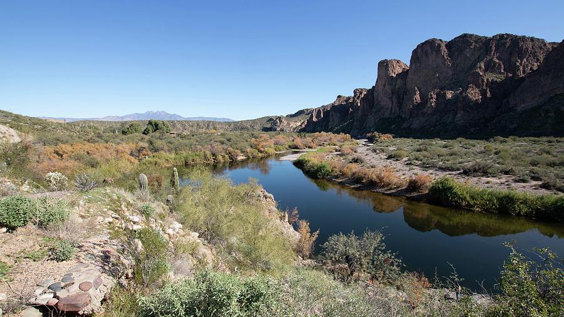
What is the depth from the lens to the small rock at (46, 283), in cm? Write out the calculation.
Edges: (38, 286), (54, 279)
True size parallel to the image plane ≈ 28.9 cm
Apparent size = √((54 - 38)² + (286 - 279)²) = 17 px
Focal length ≈ 240 px
Distance from the camera = focal length · true size / apparent size = 240 · 28.9 / 17 = 408.0 cm
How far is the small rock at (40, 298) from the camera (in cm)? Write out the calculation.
Edges: (29, 303), (54, 295)
True size parallel to the image plane ≈ 38.5 cm
Apparent size = √((54 - 29)² + (303 - 295)²) = 26 px
Distance from the camera = focal length · true size / apparent size = 240 · 38.5 / 26 = 355.4 cm
